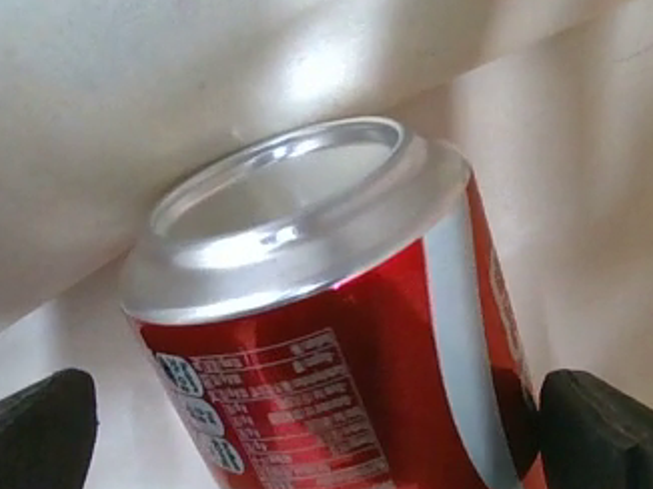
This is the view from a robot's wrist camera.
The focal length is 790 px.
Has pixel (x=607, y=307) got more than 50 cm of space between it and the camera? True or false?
False.

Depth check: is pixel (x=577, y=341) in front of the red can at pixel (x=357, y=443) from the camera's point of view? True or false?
False.

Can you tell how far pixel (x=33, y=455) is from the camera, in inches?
4.7 in.

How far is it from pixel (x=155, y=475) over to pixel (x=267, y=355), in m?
0.091 m.

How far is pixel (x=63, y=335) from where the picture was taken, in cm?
17.1 cm.

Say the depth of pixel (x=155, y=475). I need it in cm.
18.9 cm.

